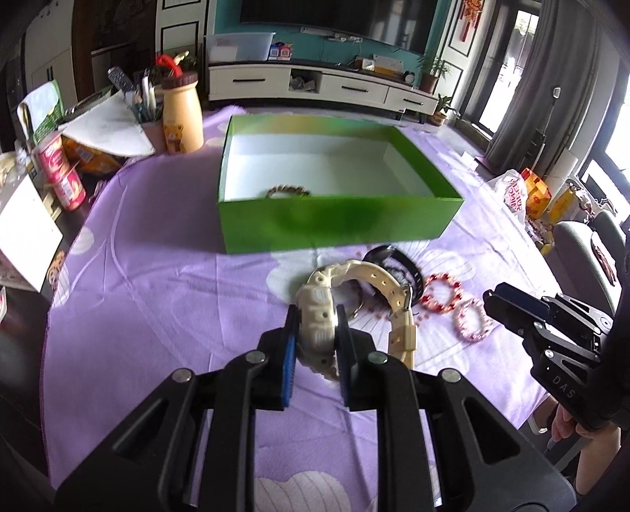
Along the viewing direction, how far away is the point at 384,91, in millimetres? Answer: 1681 mm
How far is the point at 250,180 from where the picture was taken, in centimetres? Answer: 32.0 cm
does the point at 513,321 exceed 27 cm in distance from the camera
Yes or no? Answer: no
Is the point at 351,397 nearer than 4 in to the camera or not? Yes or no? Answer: yes
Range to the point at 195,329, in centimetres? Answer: 18.4 cm
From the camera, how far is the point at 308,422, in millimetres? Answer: 153 mm
